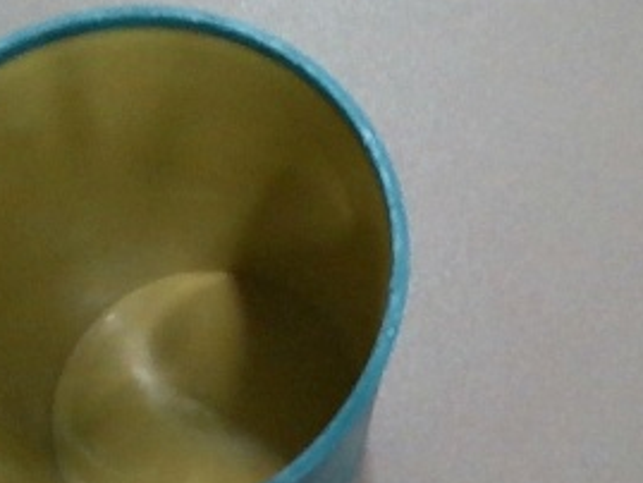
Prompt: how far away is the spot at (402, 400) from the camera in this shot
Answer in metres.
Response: 0.219 meters.

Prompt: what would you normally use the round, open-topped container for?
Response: it looks like a cup, which is normally used for holding drinks.

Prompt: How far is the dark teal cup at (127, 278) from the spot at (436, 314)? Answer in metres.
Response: 0.075 meters.

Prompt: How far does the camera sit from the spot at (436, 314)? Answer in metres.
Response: 0.229 meters.

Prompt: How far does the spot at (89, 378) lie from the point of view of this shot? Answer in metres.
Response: 0.215 meters.

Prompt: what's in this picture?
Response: a slightly blurry close-up looking down into an empty cup-like container with a teal rim and a yellowish inside, on a plain pale grey surface.

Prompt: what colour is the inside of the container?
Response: a dull mustard yellow

